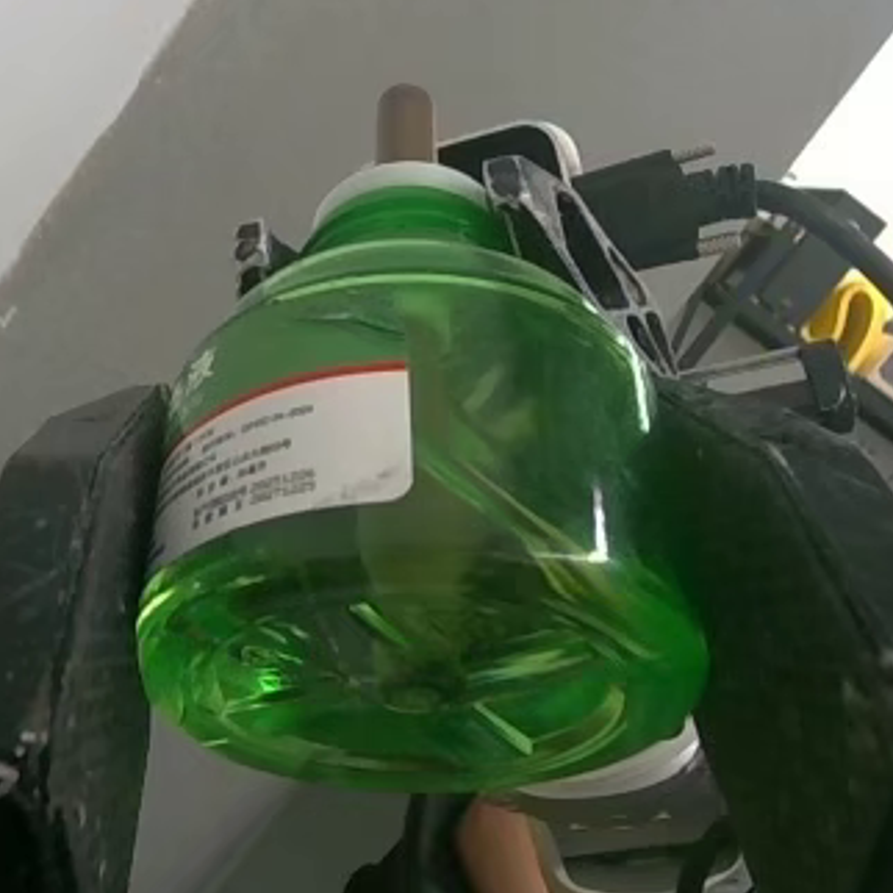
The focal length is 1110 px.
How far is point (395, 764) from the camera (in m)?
0.091
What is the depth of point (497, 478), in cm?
7.4
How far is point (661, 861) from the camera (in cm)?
26.2
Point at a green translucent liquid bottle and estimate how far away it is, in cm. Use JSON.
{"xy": [406, 597], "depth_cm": 7.3}
